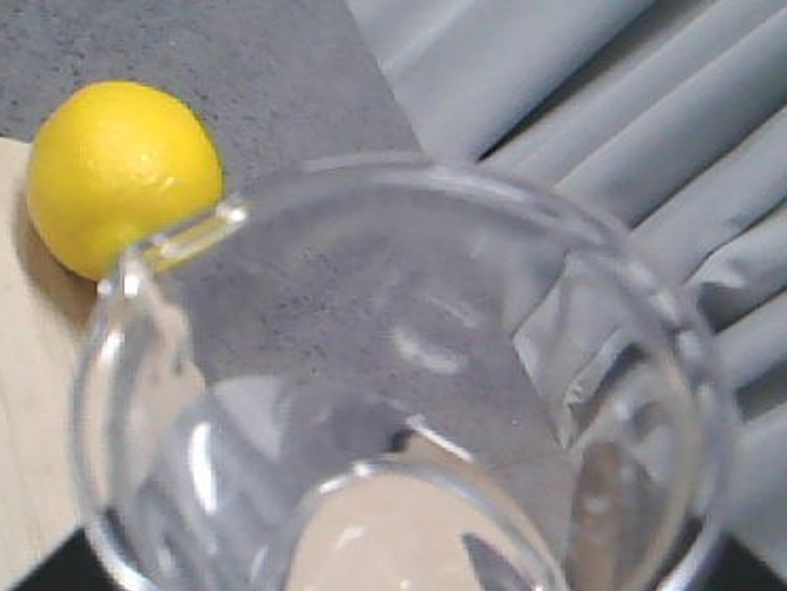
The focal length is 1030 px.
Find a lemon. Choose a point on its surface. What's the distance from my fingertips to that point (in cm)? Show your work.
Where the fingertips would meet: at (407, 519), depth ≈ 11.7 cm
Lemon: at (125, 165), depth ≈ 33.3 cm
Ahead = object depth - fingertip depth = 33.3 - 11.7 = 21.6 cm
Right of the fingertips ≈ -9.0 cm
Down from the fingertips ≈ -5.5 cm
Straight-line distance = √(ahead² + right² + down²) = √(21.6² + (-9.0)² + (-5.5)²) = 24.0 cm
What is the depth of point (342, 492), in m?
0.123
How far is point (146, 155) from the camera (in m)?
0.339
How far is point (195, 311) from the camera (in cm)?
10.5
